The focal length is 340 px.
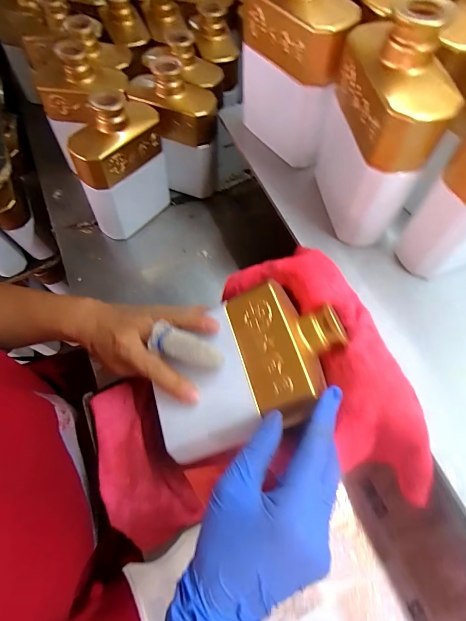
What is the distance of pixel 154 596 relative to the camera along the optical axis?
0.986 feet

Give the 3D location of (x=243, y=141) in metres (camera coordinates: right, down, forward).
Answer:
(0.012, -0.207, 0.419)

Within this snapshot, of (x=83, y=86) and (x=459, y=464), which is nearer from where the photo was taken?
(x=459, y=464)

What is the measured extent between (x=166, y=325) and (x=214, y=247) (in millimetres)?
221

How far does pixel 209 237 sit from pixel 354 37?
0.941 feet

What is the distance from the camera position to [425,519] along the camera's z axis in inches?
13.13

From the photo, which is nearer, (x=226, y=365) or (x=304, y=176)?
(x=226, y=365)

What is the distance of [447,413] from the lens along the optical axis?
36.0 centimetres

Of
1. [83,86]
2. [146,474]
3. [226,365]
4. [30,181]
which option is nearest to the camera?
[226,365]

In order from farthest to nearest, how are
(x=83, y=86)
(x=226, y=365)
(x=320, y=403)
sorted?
(x=83, y=86)
(x=226, y=365)
(x=320, y=403)

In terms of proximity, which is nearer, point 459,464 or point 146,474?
point 146,474

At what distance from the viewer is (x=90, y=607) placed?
396 mm

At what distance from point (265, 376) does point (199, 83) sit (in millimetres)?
400

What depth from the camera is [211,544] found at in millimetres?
201

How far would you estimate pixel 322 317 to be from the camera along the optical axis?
26.5 centimetres

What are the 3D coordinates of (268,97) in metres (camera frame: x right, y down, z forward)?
(0.038, -0.228, 0.364)

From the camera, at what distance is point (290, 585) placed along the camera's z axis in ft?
0.641

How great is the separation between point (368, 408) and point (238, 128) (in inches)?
14.20

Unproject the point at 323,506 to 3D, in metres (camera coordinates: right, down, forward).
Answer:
(0.053, 0.115, 0.199)

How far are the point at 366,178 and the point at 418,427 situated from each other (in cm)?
19.3

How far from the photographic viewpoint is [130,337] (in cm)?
30.0

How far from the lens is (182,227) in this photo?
0.510 metres

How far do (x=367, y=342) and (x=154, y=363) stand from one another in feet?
0.568
